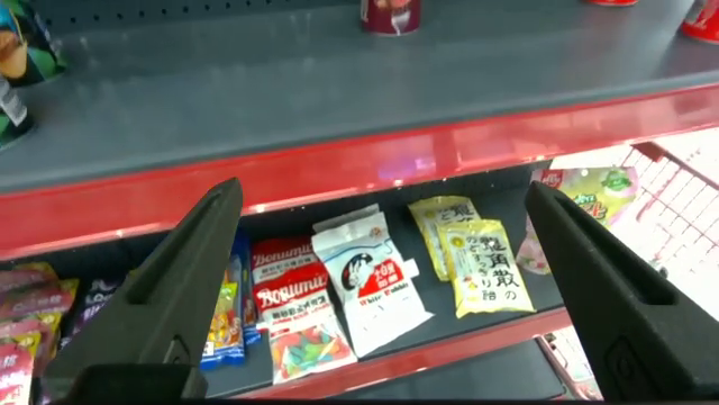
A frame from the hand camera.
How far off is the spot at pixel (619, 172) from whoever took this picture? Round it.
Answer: Around 58 cm.
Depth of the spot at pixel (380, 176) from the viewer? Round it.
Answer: Around 27 cm.
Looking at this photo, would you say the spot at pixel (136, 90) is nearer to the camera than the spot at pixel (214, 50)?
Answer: Yes.
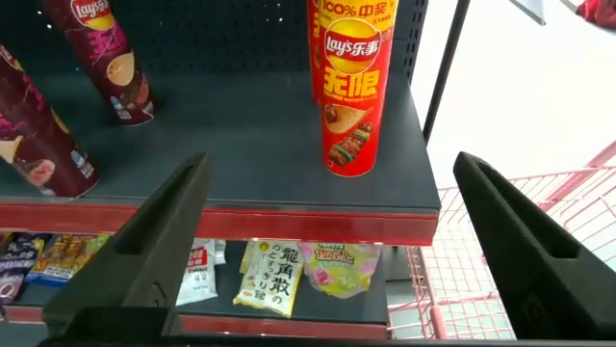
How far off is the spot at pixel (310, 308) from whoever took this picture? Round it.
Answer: Around 68 cm.
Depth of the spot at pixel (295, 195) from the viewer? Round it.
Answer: Around 36 cm.
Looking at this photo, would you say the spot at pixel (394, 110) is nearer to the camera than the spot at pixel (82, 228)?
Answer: No.
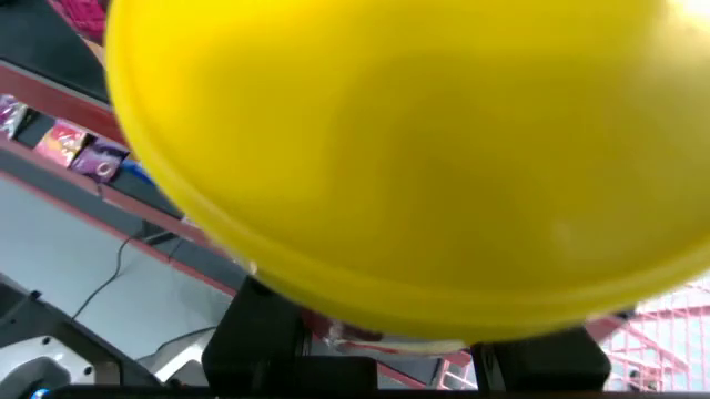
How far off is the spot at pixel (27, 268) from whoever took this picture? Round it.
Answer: Around 116 cm.
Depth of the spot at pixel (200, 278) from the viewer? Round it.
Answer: Around 114 cm.
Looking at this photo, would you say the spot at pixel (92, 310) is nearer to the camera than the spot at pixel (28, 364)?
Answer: No.
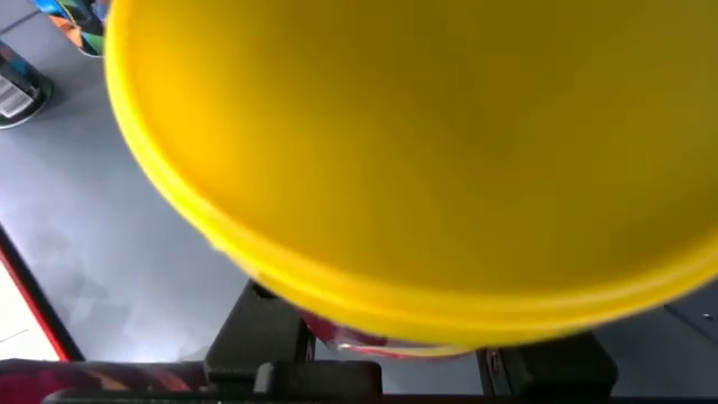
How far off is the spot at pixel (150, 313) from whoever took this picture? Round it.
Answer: Around 25 cm.
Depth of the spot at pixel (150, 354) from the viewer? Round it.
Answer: Around 24 cm.
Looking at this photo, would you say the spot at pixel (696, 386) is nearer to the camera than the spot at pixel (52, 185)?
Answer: Yes.
